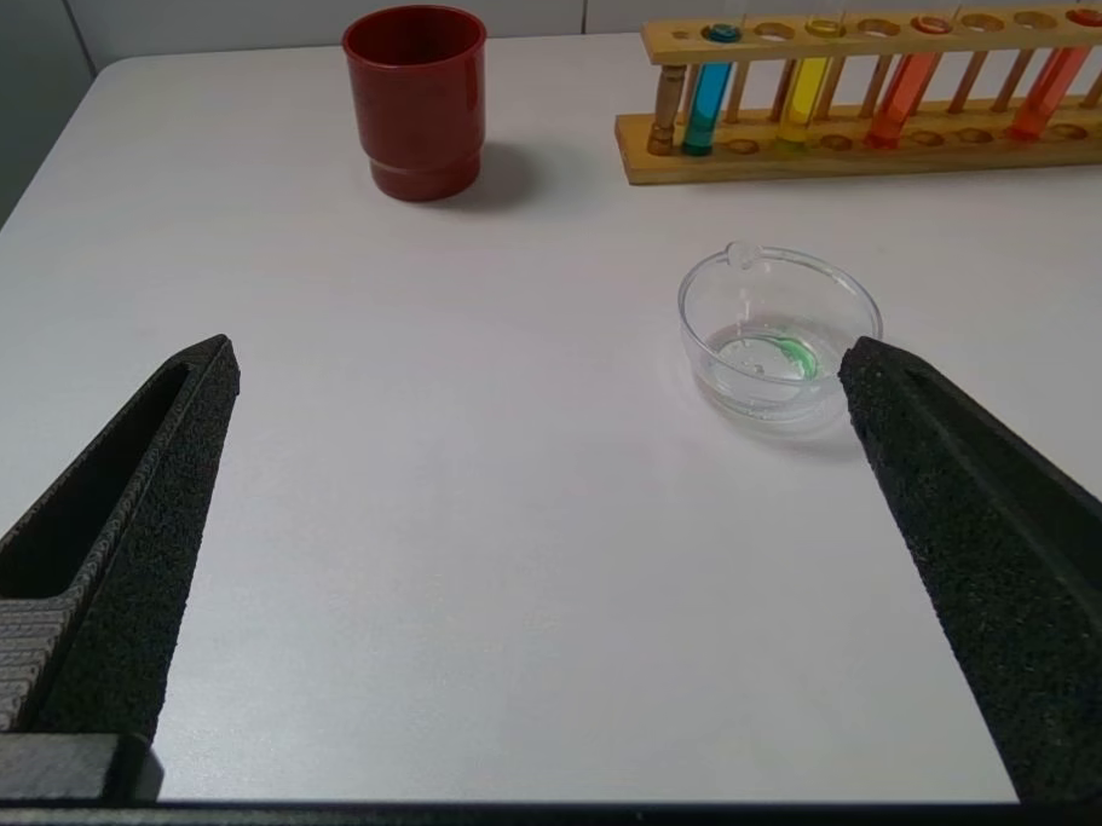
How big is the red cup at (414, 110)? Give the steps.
Actual size ≈ 11.6 cm
Endpoints: (414, 5), (414, 200)
Apparent size = 200 − 5 = 195 px
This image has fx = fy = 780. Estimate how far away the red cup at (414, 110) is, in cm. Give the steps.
Distance = focal length × actual size / apparent size = 780 × 11.6 / 195 = 46.4 cm
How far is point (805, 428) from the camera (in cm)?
35.5
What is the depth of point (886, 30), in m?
0.440
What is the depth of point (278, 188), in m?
0.495
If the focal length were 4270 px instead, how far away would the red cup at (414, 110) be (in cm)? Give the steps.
Distance = focal length × actual size / apparent size = 4270 × 11.6 / 195 = 254.0 cm
